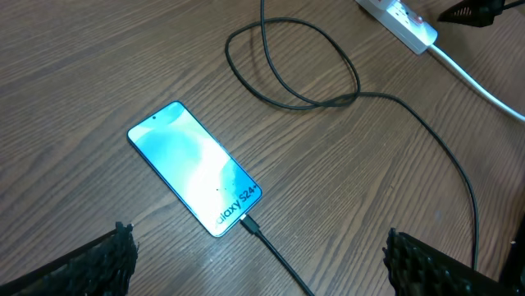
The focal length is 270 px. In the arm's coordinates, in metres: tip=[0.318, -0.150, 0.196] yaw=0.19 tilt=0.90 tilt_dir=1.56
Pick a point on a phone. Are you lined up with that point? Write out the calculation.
Phone: at (212, 184)
Where the gripper would land if lowered straight down: (215, 258)
Error right in the image ~ -0.011 m
Error up in the image ~ 0.077 m
Image right, in the arm's axes = (cos(yaw), sin(yaw)) = (cos(0.19), sin(0.19)) = (0.982, 0.189)
Image up, in the arm's axes = (-sin(yaw), cos(yaw)) = (-0.189, 0.982)
Move = error right * image right + error up * image up = -0.011 * (0.982, 0.189) + 0.077 * (-0.189, 0.982) = (-0.025, 0.074) m
New position = tip + move = (0.318, -0.150) + (-0.025, 0.074) = (0.293, -0.076) m
Distance to move = sqrt((-0.025)**2 + 0.074**2) = 0.078 m
Lined up (within 0.02 m)? 0.078 >= 0.02, so no
